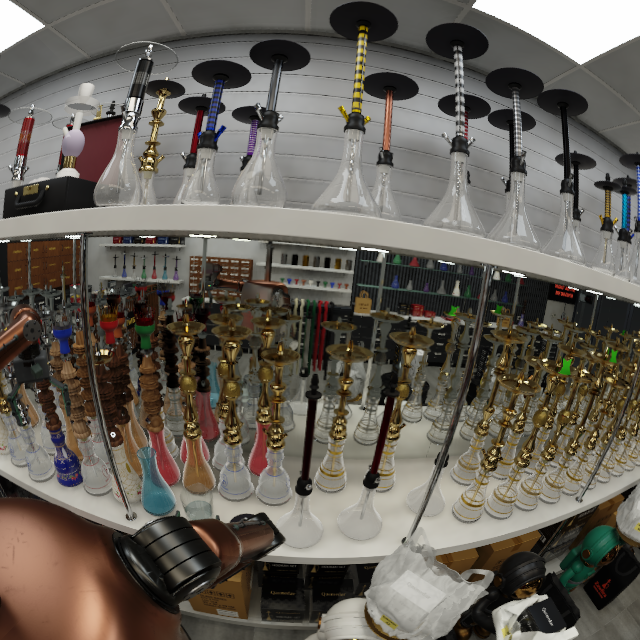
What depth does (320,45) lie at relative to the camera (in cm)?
100.0

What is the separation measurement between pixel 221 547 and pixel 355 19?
4.153 ft

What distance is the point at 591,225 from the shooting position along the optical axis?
48.70 inches

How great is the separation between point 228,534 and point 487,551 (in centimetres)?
157.1

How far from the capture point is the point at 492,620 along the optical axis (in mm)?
737

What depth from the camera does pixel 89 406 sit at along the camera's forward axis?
1.027 metres

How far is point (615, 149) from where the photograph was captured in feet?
3.668

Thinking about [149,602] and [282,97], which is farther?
[282,97]

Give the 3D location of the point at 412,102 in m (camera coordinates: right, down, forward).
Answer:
(0.409, -0.962, 1.084)

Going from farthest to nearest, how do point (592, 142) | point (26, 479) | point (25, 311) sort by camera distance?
point (592, 142) > point (26, 479) > point (25, 311)

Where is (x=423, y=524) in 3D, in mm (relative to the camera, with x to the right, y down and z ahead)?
(433, 856, 1043)

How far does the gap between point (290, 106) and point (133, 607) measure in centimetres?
149.0

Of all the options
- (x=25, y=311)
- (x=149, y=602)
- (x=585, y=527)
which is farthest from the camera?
(x=585, y=527)

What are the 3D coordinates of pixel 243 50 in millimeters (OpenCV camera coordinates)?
(-346, -1220, 988)

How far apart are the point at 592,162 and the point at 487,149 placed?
51.6cm

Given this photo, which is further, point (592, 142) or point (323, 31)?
point (592, 142)

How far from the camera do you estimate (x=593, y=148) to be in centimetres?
112.4

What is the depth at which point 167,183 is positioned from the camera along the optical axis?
3.689ft

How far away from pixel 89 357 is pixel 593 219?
2.425 metres

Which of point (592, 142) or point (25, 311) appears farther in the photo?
point (592, 142)

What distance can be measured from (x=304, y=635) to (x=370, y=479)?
1.121m

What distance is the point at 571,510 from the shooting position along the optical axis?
96.7 cm

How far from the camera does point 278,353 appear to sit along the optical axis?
40.20 inches
